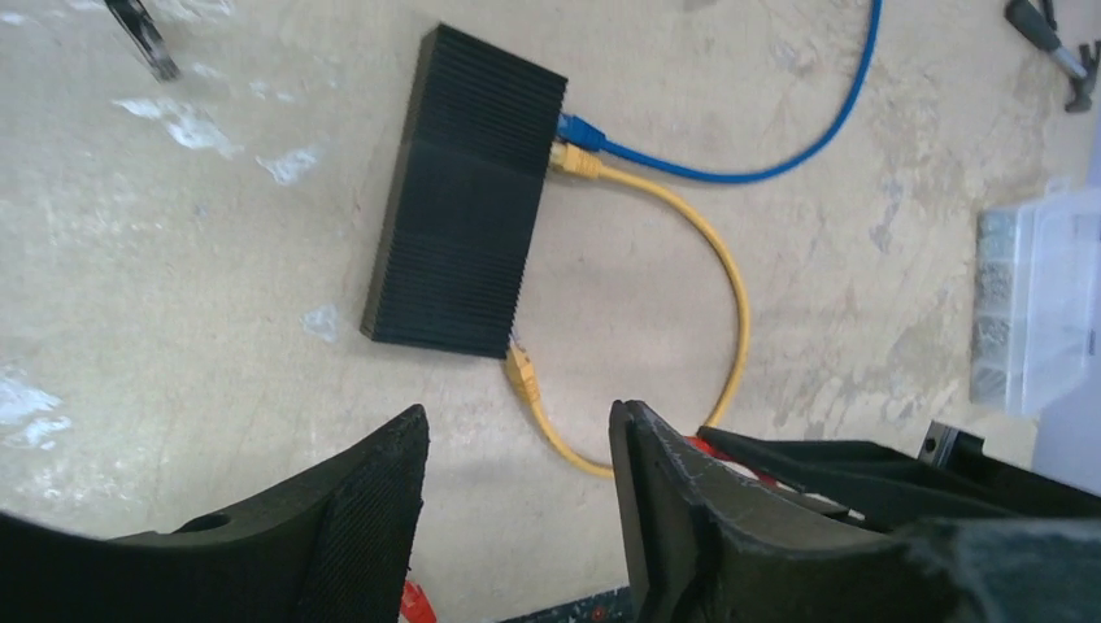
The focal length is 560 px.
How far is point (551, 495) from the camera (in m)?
0.329
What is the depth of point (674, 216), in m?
0.342
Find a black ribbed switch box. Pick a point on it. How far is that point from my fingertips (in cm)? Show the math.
Where the fingertips would meet: pixel (528, 408), depth: about 14.8 cm
Black ribbed switch box: pixel (487, 96), depth: about 24.7 cm
Forward = object depth - fingertip depth = 24.7 - 14.8 = 9.9 cm
Right of the fingertips: about -2.4 cm
Down from the fingertips: about -12.2 cm
Distance = sqrt(forward^2 + right^2 + down^2) = sqrt(9.9^2 + (-2.4)^2 + (-12.2)^2) = 15.9 cm
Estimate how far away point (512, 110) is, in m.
0.254
